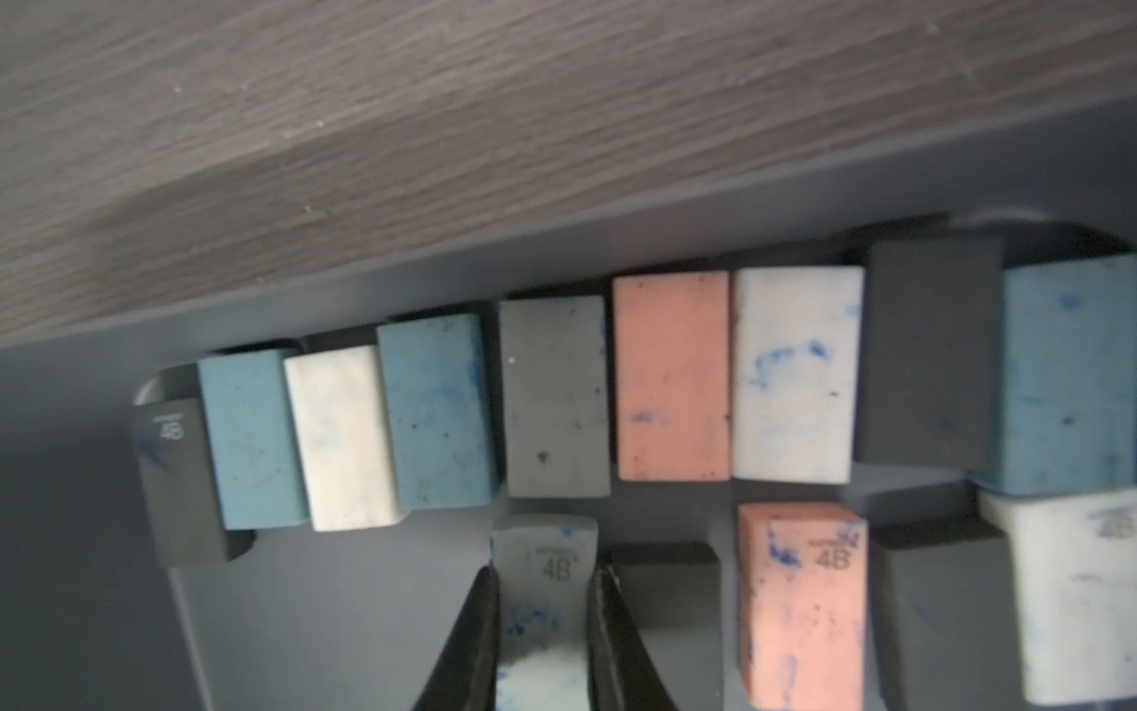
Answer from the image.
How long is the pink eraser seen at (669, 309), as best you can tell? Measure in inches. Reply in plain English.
Along its longest axis, the pink eraser seen at (669, 309) measures 1.7 inches.
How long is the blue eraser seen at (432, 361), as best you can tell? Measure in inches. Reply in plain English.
Along its longest axis, the blue eraser seen at (432, 361) measures 1.7 inches.
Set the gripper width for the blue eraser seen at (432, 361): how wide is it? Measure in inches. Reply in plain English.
Side to side, the width of the blue eraser seen at (432, 361) is about 1.0 inches.
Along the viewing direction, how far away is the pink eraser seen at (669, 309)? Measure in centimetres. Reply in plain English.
From where the picture was taken, the pink eraser seen at (669, 309) is about 8.8 centimetres away.
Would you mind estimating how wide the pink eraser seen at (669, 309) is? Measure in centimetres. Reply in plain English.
The pink eraser seen at (669, 309) is roughly 2.5 centimetres across.
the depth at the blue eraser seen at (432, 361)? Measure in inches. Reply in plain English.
Relative to the camera, the blue eraser seen at (432, 361) sits at a depth of 3.8 inches.
